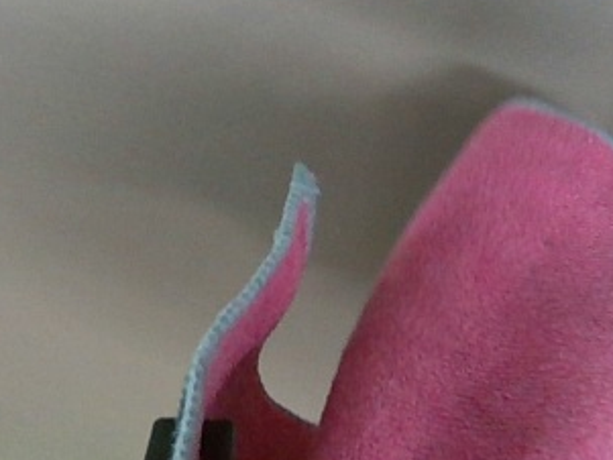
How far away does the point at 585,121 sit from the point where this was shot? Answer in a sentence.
The camera is 351 millimeters from the point at 585,121.
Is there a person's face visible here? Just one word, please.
No
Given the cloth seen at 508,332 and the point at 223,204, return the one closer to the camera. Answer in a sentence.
Pretty sure it's the cloth seen at 508,332.
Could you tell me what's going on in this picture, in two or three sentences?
A fuzzy pink cloth with pale blue-grey stitched edging is seen up close against a plain greyish-beige surface. One corner of it sticks up near the middle, while a larger fold fills the right side. Small dark pieces, likely the gripper's fingertips, are at the bottom edge beside the cloth.
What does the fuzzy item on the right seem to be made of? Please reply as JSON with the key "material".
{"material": "soft fabric, possibly microfibre"}
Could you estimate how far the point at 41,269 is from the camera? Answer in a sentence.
It's roughly 465 millimeters from the lens.
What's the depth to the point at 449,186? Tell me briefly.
Somewhere near 269 millimeters.
